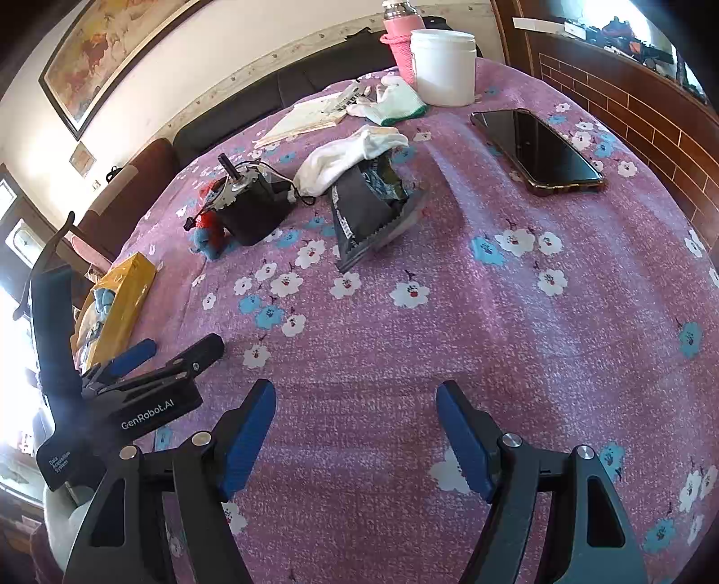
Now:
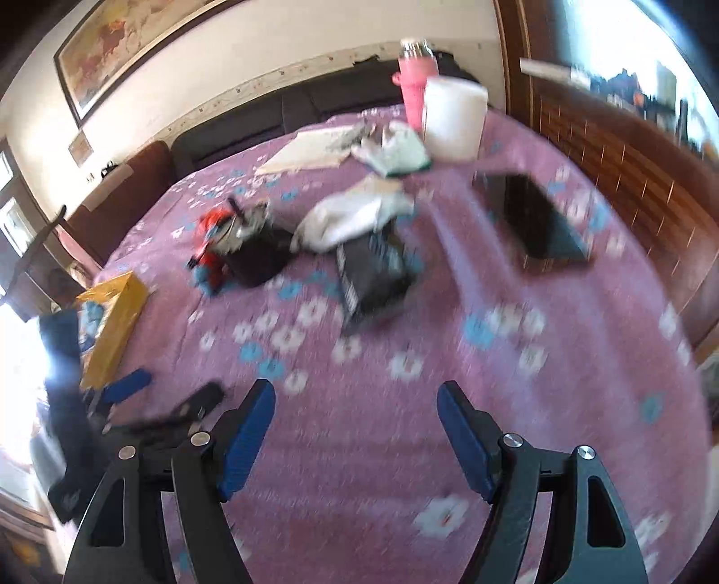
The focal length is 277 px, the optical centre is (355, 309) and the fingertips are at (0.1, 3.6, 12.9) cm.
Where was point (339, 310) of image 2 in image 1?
[337, 249]
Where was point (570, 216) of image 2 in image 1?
[576, 145]
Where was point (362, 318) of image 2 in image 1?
[358, 249]
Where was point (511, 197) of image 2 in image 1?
[511, 131]
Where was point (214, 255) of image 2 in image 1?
[210, 214]
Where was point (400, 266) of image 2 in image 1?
[396, 195]
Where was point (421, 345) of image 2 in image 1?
[426, 273]
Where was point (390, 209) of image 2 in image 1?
[382, 144]
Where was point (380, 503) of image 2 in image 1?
[385, 454]
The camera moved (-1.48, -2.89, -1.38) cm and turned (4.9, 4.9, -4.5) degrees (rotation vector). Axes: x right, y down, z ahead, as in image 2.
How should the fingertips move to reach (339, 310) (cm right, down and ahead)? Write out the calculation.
Match in image 1: (337, 249)
Lens distortion: small
Without the rotation = (337, 249) rotated by (-4.9, -4.9, 4.5) degrees = (317, 271)
Shift in y = 271 - 310 = -39 px
Pixels from centre = 271 - 309 = -38 px
Depth = (focal length * move down - pixels from centre * move ahead) / shift = (277 * (-2.89) - (-38) * (-1.38)) / (-39) = (-800.53 - 52.44) / (-39) = -852.97 / (-39) = 21.9 cm
Right of the camera = (x - centre x) * depth / focal length = (339 - 355) * 21.9 / 277 = -1.3 cm
Down from the camera = (y - centre y) * depth / focal length = (310 - 309) * 21.9 / 277 = 0.1 cm
Offset = (right, down, depth) - fingertips = (-1.3, 0.1, 21.9) - (0.1, 3.6, 12.9) = (-1.4, -3.5, 9.0) cm
If I closed now, would that point be between the fingertips? no
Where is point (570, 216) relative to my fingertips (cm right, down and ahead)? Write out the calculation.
Match in image 1: (576, 145)
Lens distortion: too large to triangulate
Depth ~ 20.5 cm
Right of the camera ~ 21.9 cm
Down from the camera ~ -9.5 cm
Offset = (right, down, depth) - fingertips = (21.9, -9.5, 20.5) - (0.1, 3.6, 12.9) = (21.8, -13.1, 7.6) cm
If I closed now, would that point be between the fingertips? no
